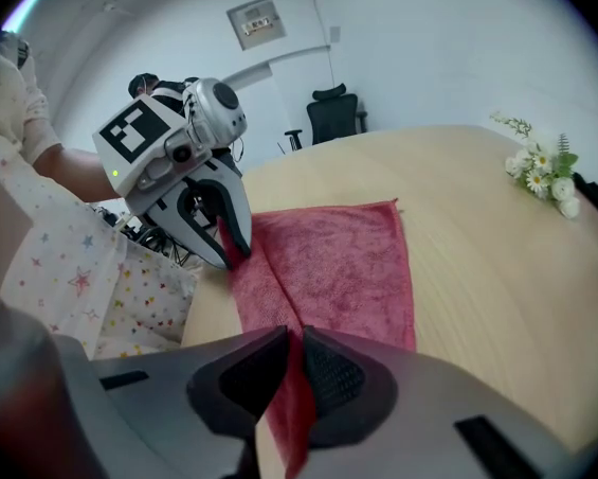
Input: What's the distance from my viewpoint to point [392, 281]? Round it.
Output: 12 centimetres
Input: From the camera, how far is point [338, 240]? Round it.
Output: 16 centimetres
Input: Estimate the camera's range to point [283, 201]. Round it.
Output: 26 centimetres
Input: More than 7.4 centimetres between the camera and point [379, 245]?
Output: yes
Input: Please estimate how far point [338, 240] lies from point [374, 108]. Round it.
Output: 161 centimetres
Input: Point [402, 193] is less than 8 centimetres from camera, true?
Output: no
